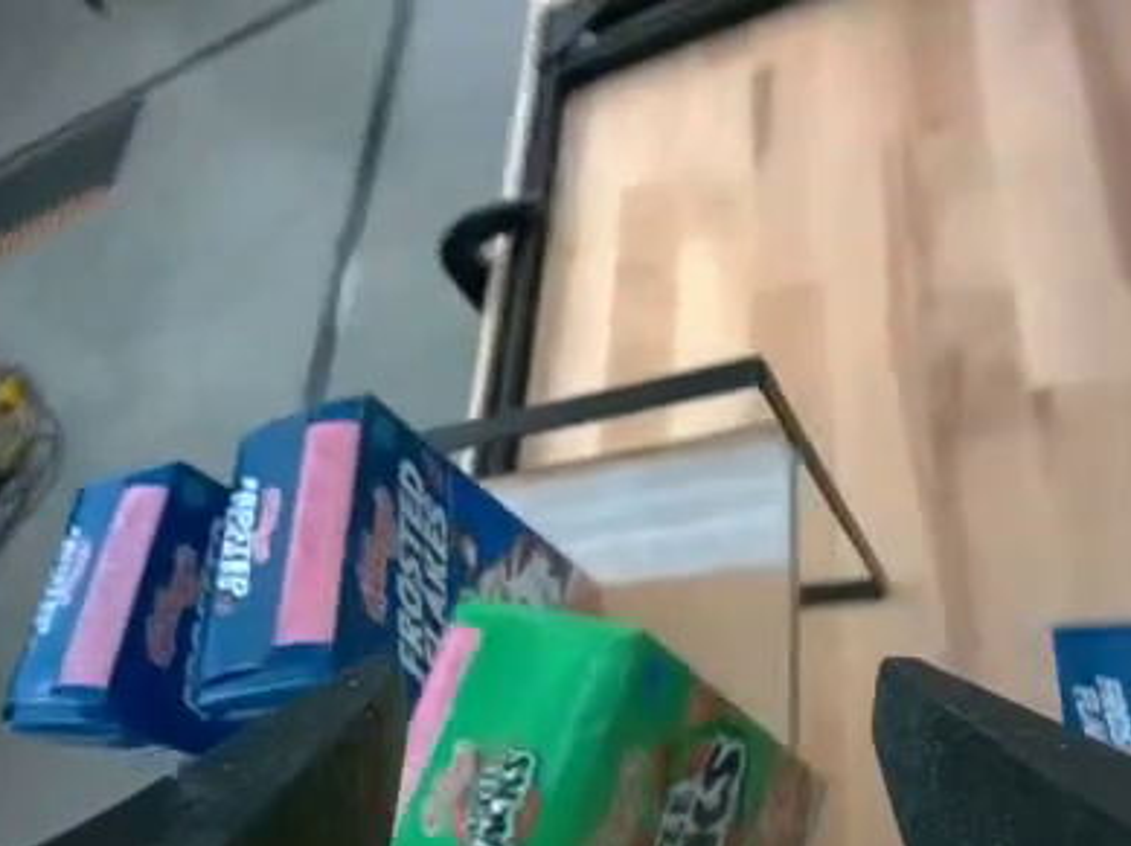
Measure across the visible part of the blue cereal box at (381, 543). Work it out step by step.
Physical size ~ 6.0 cm
Edge pixels: (363, 400), (397, 660)
Apparent size = sqrt((397 - 363)**2 + (660 - 400)**2) = 262 px
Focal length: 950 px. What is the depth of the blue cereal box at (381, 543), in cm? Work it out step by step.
Depth = focal length * physical size / apparent size = 950 * 6.0 / 262 = 21.8 cm
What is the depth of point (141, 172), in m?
3.062
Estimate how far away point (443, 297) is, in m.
2.031
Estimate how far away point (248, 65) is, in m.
3.020
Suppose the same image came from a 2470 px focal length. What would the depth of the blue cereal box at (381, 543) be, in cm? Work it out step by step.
Depth = focal length * physical size / apparent size = 2470 * 6.0 / 262 = 56.6 cm
